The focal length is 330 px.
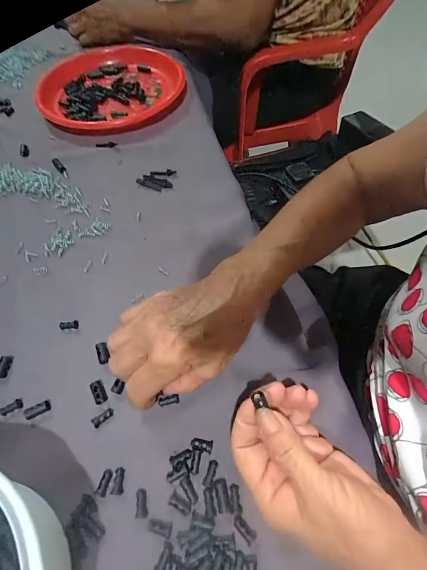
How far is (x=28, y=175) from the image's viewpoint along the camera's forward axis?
42.7 cm

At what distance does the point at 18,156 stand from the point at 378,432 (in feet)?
1.77

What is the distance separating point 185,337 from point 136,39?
1.963ft

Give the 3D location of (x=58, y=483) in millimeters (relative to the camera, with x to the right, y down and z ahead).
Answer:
(-115, 147, 246)

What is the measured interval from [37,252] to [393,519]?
0.39m

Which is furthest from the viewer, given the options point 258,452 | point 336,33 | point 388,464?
point 336,33

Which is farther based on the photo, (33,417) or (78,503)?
(33,417)

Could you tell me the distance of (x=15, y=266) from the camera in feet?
1.17

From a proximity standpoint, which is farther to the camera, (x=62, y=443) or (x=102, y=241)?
(x=102, y=241)

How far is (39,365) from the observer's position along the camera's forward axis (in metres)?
0.30

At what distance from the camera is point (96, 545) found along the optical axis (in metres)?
0.23

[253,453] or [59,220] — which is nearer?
[253,453]

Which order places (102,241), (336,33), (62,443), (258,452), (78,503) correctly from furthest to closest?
(336,33) > (102,241) > (62,443) > (78,503) > (258,452)

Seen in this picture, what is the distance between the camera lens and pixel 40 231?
14.99 inches

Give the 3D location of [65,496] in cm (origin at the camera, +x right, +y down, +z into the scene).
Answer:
(-10.8, 15.4, 24.1)

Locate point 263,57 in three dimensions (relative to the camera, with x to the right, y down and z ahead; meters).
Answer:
(0.086, -0.394, 0.574)

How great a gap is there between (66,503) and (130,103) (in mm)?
515

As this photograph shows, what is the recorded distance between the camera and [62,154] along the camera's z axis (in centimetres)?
45.1

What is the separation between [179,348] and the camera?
21.7 centimetres

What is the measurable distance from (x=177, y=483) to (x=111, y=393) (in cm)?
8.8

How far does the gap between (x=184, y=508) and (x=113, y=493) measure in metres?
0.05

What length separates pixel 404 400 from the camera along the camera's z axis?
0.932 feet

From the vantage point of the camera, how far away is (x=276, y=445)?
20.1cm
